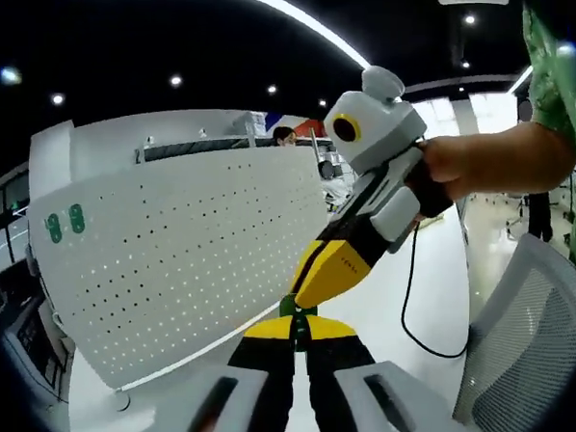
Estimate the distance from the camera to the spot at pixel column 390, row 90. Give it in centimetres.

12.3cm

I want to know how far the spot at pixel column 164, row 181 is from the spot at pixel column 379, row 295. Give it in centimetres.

48.7cm

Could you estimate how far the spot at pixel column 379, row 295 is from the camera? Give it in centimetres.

39.6cm

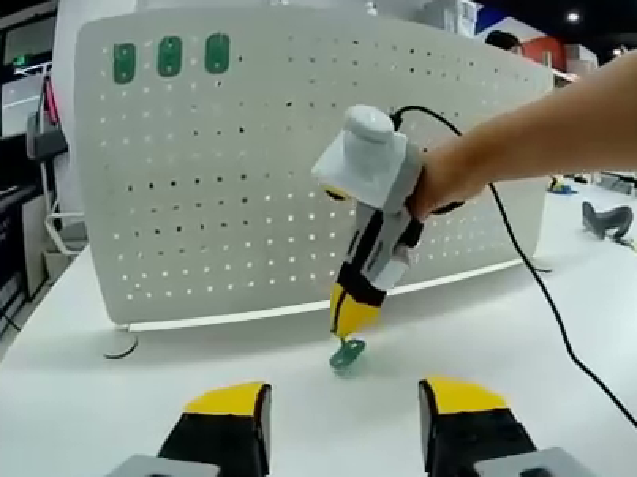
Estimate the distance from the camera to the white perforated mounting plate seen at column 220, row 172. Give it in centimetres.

34.5cm

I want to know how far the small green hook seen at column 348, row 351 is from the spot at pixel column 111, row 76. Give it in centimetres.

38.4cm

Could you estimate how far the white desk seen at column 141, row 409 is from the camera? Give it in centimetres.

25.2cm

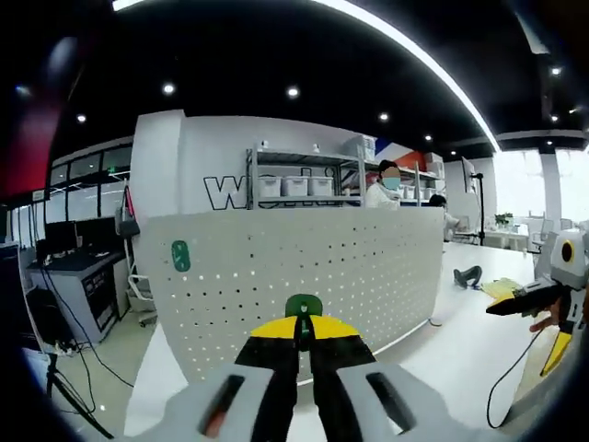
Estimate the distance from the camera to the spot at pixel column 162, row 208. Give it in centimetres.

193.1cm

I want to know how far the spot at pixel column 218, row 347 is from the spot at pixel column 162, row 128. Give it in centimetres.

269.5cm

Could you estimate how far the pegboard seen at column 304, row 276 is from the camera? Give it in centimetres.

30.5cm

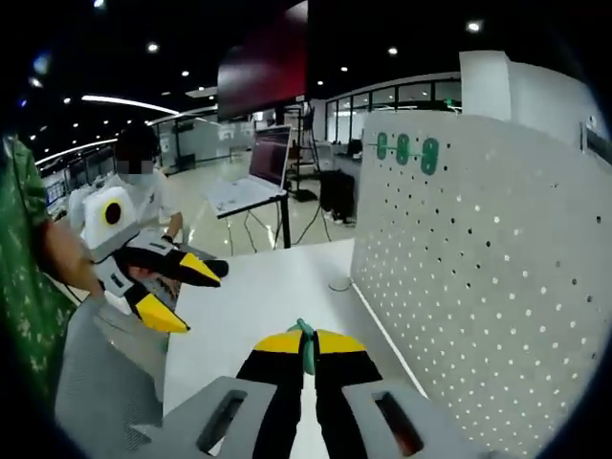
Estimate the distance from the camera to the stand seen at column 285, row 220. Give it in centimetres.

92.2cm

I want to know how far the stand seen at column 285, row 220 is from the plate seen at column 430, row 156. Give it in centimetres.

77.2cm

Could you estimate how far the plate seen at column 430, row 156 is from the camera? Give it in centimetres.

19.2cm

